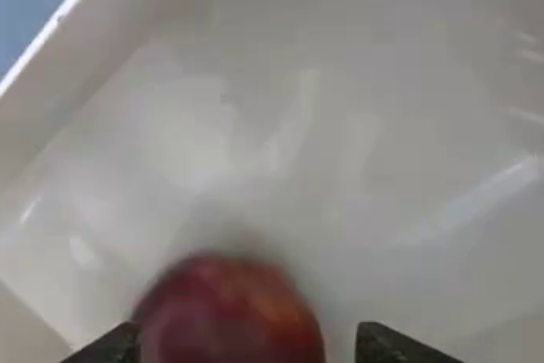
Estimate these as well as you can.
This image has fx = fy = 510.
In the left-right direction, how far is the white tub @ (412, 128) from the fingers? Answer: Right by 0.042 meters
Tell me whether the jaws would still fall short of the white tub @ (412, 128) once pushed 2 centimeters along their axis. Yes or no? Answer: Yes
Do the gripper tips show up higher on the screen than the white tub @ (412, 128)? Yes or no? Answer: No
